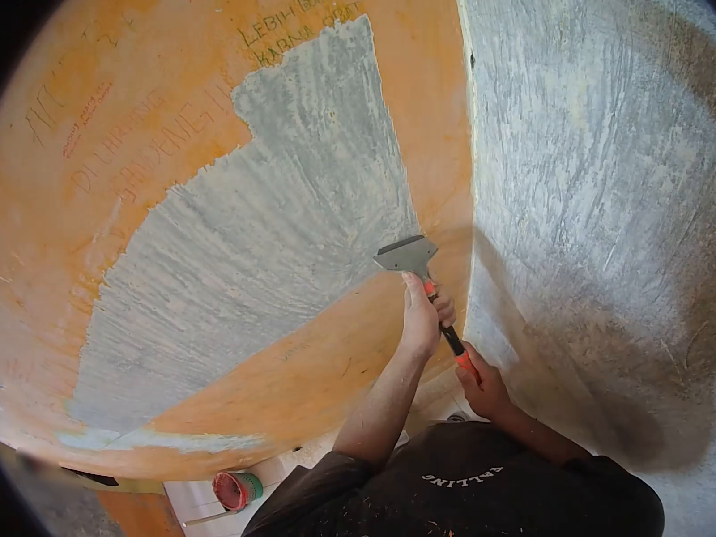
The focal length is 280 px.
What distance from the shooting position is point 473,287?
0.618 meters

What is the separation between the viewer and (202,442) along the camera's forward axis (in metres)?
0.693

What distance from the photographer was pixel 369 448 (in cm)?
35.6

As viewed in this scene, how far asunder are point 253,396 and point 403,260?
49.3 centimetres

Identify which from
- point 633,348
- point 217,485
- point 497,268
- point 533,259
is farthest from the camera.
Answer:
point 217,485

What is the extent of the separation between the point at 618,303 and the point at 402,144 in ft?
0.951

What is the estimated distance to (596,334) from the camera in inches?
9.44

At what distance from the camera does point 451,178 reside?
0.342 metres

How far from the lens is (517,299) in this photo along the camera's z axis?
0.426m

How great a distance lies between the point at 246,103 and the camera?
0.178 metres

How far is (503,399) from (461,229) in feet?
0.979

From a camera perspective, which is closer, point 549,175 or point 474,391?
point 549,175

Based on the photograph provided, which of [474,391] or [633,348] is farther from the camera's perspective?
[474,391]

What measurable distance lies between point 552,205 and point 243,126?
0.306 m

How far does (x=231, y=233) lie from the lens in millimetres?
263

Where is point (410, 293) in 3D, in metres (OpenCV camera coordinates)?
(0.075, 0.036, 0.384)

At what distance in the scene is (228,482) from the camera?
117.7 centimetres

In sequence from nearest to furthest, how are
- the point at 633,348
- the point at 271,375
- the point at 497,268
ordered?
the point at 633,348
the point at 497,268
the point at 271,375

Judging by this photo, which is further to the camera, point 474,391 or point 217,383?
point 217,383

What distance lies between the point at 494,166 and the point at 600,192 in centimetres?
15.4

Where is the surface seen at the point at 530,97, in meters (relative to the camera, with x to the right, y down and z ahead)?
(0.148, -0.155, 0.174)

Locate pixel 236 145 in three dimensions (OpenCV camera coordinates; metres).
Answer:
(-0.105, -0.104, 0.202)

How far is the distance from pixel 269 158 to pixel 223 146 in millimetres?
45
